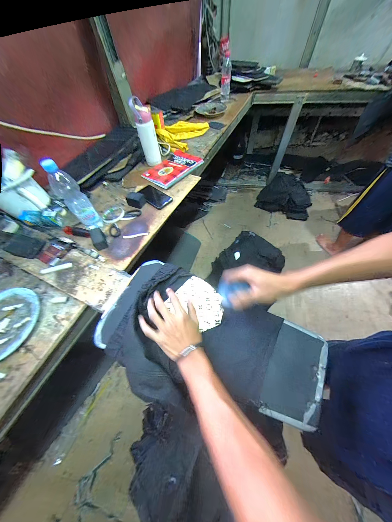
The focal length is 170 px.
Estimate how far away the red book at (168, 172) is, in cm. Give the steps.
Edges: (141, 176), (203, 161)
Physical size: about 29.9 cm
Size in the image = sqrt((203 - 141)^2 + (176 - 161)^2) = 64 px
Depth = focal length * physical size / size in the image = 170 * 29.9 / 64 = 79.4 cm
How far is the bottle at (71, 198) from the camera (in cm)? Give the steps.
Edges: (39, 162), (102, 227)
Physical size: about 29.4 cm
Size in the image = sqrt((102 - 39)^2 + (227 - 162)^2) = 91 px
Depth = focal length * physical size / size in the image = 170 * 29.4 / 91 = 54.9 cm
